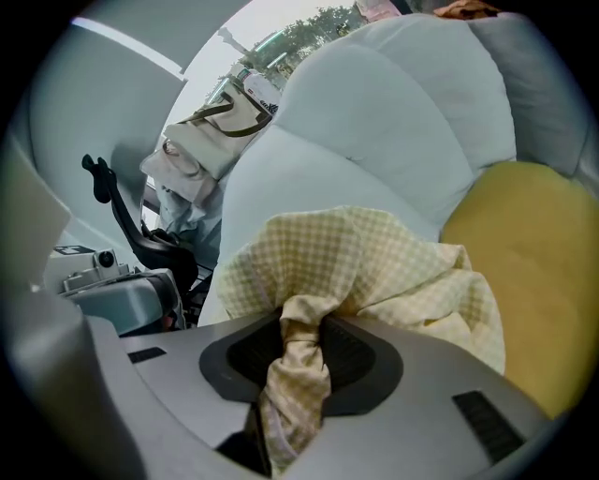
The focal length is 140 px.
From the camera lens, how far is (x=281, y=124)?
0.207 m

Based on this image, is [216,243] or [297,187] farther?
[216,243]

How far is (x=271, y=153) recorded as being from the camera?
198mm

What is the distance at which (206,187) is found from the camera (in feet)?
1.281

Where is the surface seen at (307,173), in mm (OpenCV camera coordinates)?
(6, -87, 174)

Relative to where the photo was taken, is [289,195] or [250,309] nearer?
[250,309]

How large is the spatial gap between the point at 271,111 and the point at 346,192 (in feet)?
1.368

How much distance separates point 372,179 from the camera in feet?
0.545

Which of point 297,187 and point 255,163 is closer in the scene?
point 297,187

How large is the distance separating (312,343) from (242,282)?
0.221ft

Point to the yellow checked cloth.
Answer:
[361,258]

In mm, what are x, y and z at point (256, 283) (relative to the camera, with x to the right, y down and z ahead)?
(-32, 30, 95)

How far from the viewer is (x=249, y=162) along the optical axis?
211 mm

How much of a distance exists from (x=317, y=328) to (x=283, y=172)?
0.608 feet

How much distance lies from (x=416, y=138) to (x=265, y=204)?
0.238 meters

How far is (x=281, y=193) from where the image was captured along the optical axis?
17.9 centimetres

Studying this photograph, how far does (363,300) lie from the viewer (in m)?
0.090

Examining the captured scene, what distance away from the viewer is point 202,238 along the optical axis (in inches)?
24.49
